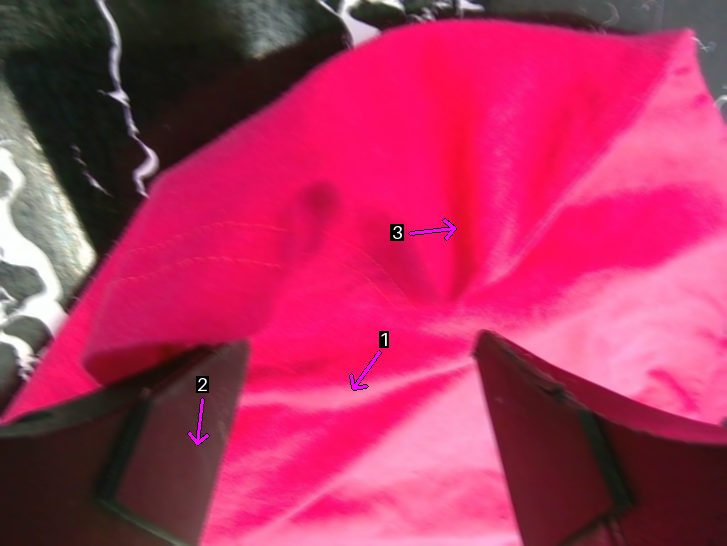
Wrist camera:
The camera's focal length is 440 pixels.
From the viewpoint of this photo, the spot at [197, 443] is 110 millimetres away.
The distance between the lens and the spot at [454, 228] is 120 millimetres.
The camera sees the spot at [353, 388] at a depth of 169 millimetres.
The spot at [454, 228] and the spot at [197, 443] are 87 millimetres apart.
